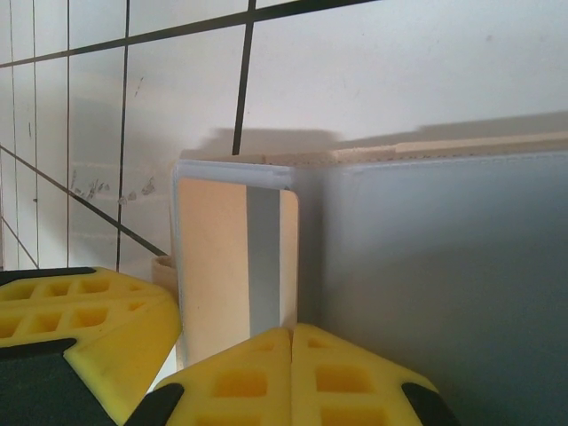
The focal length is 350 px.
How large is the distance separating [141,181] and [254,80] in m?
0.09

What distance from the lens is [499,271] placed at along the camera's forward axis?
66 mm

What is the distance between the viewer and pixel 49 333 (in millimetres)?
104

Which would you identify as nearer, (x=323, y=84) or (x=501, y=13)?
(x=501, y=13)

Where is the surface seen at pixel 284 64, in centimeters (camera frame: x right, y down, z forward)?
(0.0, -4.6, 10.6)

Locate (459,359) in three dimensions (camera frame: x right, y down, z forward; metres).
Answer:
(0.037, 0.030, 0.072)

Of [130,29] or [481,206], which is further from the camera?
[130,29]

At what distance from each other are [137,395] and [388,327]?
88mm

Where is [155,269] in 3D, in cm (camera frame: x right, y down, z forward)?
(-5.5, 2.3, 15.1)

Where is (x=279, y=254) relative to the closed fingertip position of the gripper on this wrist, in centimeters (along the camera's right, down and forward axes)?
(-0.3, -2.4, 0.3)

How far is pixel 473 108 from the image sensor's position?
0.07m

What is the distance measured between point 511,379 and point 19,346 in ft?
0.40

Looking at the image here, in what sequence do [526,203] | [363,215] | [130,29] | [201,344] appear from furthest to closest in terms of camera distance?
[130,29] > [201,344] > [363,215] > [526,203]

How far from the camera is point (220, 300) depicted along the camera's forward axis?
11.8 cm

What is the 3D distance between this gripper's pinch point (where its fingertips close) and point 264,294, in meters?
0.02

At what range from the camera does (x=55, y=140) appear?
0.924 ft

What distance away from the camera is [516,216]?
63 mm

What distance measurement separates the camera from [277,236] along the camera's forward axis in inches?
3.78

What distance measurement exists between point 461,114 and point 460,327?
0.04 meters

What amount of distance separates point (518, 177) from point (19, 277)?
159 millimetres

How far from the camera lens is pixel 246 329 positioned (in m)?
0.11

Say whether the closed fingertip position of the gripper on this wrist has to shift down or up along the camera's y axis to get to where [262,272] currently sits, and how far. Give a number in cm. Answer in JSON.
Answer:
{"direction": "up", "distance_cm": 1.8}

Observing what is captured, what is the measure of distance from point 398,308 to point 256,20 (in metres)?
0.10

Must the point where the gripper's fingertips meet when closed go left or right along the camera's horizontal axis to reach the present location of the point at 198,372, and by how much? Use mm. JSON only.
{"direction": "left", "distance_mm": 19}

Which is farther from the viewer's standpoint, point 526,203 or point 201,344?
point 201,344

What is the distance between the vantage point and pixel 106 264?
0.722 ft

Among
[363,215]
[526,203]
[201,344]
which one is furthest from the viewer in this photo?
[201,344]
